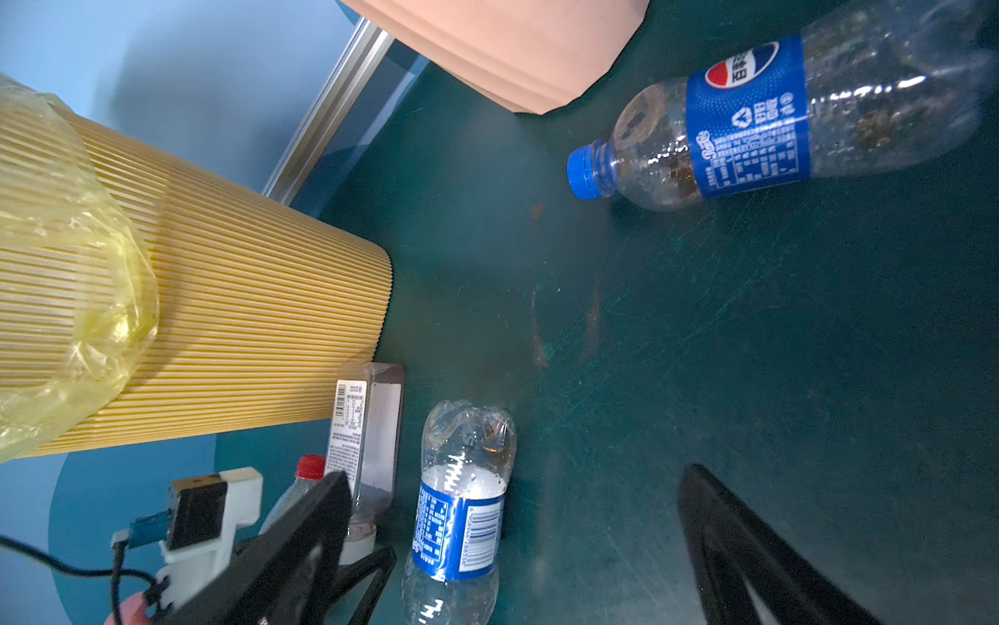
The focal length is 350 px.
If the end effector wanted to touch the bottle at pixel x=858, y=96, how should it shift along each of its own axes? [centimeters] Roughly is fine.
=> 13 right, 9 up, 8 forward
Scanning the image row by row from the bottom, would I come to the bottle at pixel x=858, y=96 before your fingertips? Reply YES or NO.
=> NO
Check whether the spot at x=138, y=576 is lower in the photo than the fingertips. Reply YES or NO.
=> YES
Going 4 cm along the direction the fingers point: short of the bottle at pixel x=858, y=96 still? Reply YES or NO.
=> YES
